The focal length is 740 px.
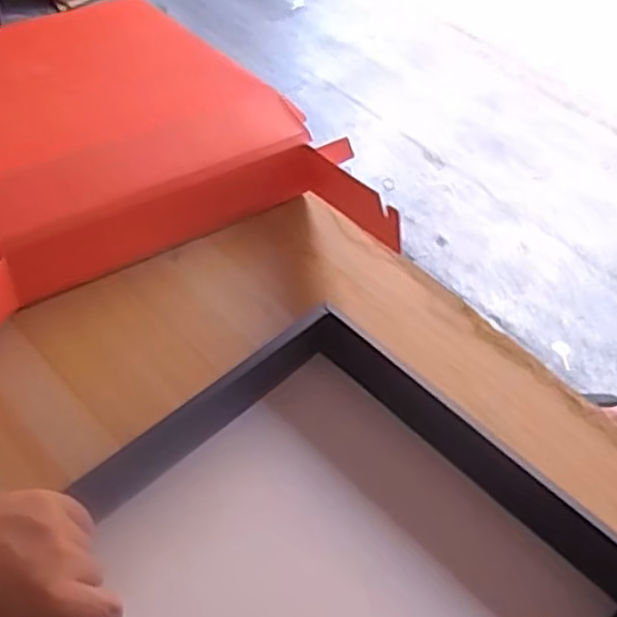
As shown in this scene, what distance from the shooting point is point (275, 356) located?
2.123 feet

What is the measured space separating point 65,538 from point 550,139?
2384 mm

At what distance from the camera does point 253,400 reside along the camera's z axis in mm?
655

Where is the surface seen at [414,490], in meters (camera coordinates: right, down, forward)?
(0.088, 0.154, 0.640)

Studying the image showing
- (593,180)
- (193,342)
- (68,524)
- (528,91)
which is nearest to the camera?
(68,524)

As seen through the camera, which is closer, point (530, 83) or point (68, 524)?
point (68, 524)

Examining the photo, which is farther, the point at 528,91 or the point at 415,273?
the point at 528,91

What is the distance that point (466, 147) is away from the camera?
250.6 cm

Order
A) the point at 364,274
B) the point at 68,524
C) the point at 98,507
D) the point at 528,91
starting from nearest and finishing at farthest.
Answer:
the point at 68,524
the point at 98,507
the point at 364,274
the point at 528,91

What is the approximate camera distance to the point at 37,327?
0.666m

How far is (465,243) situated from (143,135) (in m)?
1.528

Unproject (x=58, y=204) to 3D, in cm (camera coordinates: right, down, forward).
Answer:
(-24.2, -10.2, 68.9)

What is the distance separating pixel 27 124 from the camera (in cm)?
76.6

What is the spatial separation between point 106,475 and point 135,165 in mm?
340

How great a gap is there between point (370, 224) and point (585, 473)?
0.300 m

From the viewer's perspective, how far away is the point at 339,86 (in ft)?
9.181

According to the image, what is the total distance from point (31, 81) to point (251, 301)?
0.386 metres

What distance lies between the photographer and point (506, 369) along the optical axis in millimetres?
748

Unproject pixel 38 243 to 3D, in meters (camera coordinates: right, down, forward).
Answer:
(-0.254, -0.062, 0.668)

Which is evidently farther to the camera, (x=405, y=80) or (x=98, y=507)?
(x=405, y=80)

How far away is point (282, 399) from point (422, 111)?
2.200 metres

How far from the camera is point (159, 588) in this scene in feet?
1.842

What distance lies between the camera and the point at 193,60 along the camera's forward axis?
3.020 feet
